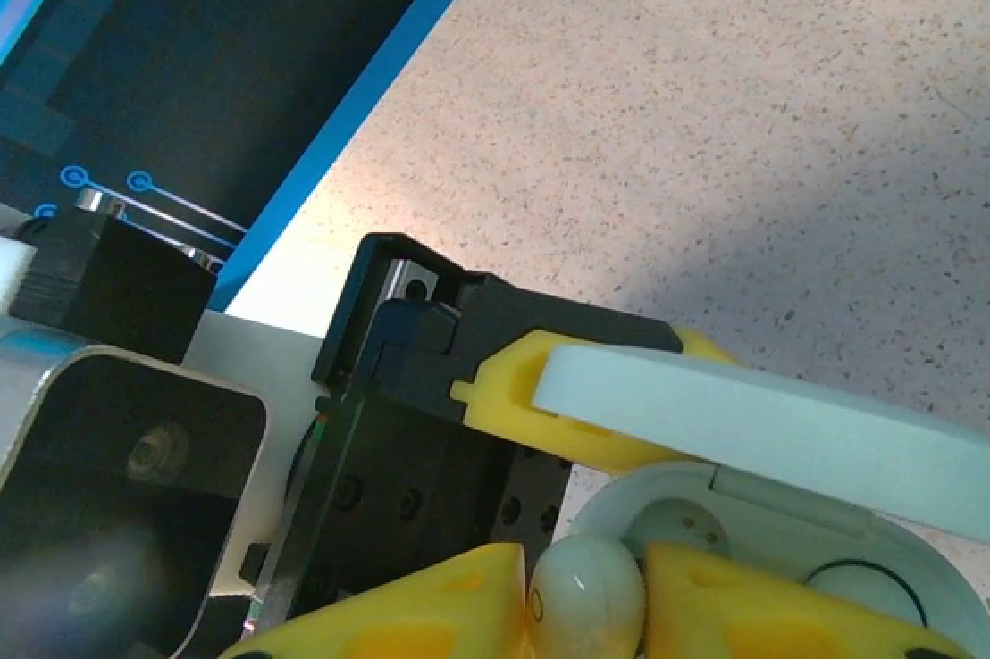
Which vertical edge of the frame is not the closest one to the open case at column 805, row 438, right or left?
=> left
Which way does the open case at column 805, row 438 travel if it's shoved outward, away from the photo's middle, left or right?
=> right
